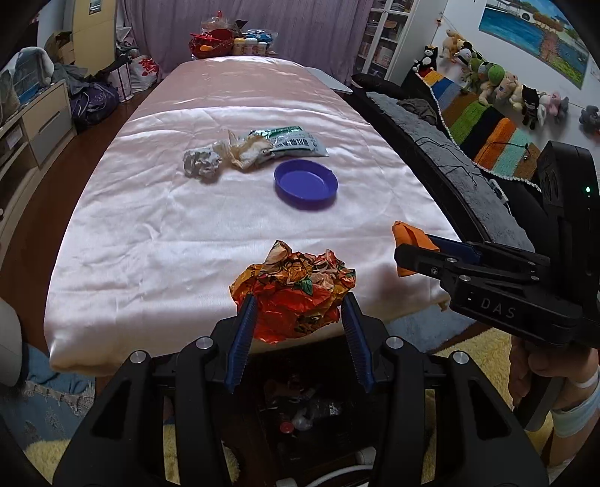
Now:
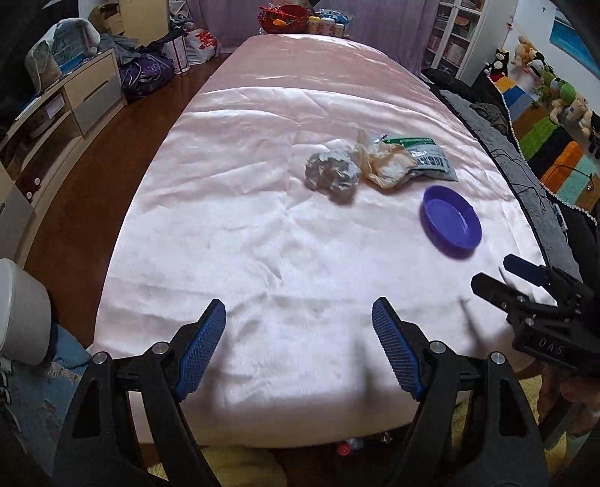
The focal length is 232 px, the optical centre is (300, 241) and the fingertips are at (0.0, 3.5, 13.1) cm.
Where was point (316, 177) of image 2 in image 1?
[190, 167]
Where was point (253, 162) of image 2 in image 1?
[155, 166]
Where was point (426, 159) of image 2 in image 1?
[288, 141]
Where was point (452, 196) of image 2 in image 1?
[311, 166]
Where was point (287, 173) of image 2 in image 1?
[175, 170]
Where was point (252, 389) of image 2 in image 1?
[131, 301]
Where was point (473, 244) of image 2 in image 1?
[328, 199]
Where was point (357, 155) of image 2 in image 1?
[220, 147]
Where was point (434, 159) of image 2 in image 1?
[297, 141]
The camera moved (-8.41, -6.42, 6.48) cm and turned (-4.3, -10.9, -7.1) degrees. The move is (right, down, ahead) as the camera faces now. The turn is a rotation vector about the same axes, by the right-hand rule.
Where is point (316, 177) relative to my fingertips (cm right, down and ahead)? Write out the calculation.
Same point in image 1: (190, 167)
Lens distortion: too large to triangulate
Estimated depth ≈ 18.9 cm
Right of the camera ≈ 1.4 cm
Down from the camera ≈ -5.4 cm
From the fingertips = (right, down, depth) − fingertips = (1.4, -5.4, 18.9) − (0.0, 3.5, 13.1) = (1.4, -8.9, 5.8) cm
If I closed now, would that point be between the fingertips? no
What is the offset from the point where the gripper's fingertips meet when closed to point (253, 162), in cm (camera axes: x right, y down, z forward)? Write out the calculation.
Same point in image 1: (155, 166)
Lens distortion: too large to triangulate
Estimated depth ≈ 20.9 cm
Right of the camera ≈ -4.5 cm
Down from the camera ≈ -7.5 cm
From the fingertips = (right, down, depth) − fingertips = (-4.5, -7.5, 20.9) − (0.0, 3.5, 13.1) = (-4.5, -11.0, 7.8) cm
If I closed now, would that point be between the fingertips? no
